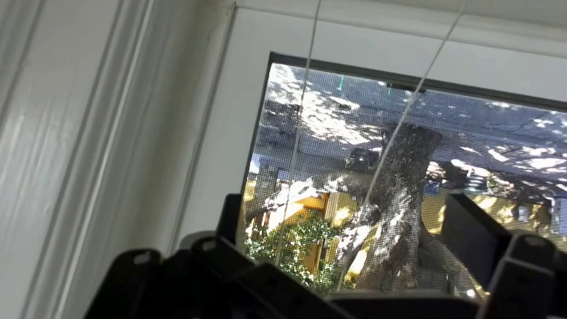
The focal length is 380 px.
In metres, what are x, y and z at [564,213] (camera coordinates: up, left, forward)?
(-0.036, -0.186, 0.259)

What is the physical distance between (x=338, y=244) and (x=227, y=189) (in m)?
0.083

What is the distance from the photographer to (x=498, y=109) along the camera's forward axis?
0.895 feet

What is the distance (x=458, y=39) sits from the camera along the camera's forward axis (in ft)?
0.893

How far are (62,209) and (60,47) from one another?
96 mm

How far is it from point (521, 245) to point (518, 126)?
0.614 feet

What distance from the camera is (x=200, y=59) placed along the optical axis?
274 mm

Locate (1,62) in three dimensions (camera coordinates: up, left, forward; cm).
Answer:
(5.7, 16.5, 22.0)

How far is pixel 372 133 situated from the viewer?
272mm

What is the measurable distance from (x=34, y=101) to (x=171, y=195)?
0.097 metres

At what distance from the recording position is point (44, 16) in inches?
9.02

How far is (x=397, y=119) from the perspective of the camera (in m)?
0.273

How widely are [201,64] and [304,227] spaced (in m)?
0.137

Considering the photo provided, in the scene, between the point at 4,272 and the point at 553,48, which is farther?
the point at 553,48

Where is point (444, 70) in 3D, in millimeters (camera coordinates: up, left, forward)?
(63, -113, 273)

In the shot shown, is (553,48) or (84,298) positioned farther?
(553,48)

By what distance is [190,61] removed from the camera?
271 mm

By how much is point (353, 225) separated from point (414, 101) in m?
0.099

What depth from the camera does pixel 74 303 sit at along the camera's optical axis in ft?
0.699

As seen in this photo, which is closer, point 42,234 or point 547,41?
point 42,234

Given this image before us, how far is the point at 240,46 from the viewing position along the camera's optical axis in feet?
0.912
